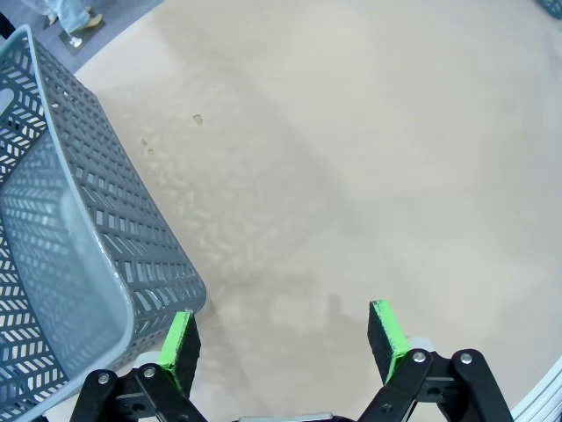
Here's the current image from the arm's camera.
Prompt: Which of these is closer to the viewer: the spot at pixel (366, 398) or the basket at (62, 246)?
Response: spot at pixel (366, 398)

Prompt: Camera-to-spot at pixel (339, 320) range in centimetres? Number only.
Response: 23.7

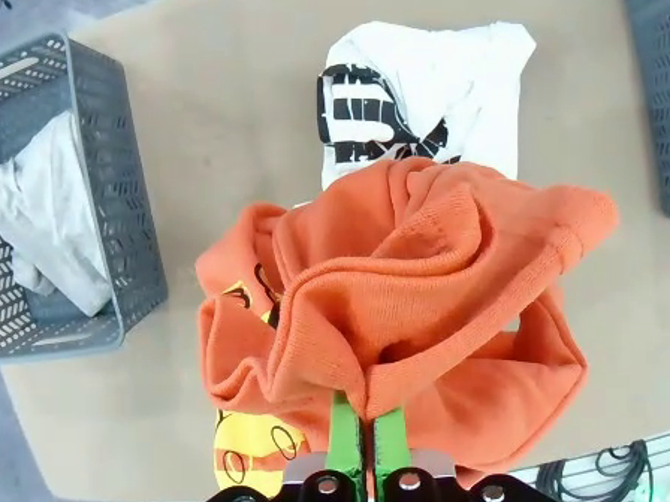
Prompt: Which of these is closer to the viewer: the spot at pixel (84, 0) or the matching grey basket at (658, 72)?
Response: matching grey basket at (658, 72)

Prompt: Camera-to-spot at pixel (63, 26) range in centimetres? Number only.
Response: 142.2

